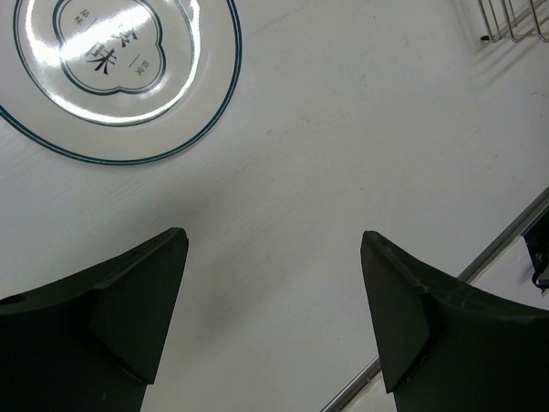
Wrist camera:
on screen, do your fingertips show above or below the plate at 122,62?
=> The fingertips appear below the plate at 122,62 in the photo.
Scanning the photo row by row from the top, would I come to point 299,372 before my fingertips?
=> No.
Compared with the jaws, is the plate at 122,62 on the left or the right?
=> I'm going with left.
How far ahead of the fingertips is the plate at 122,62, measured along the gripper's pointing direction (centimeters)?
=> 16.7 cm in the pointing direction.
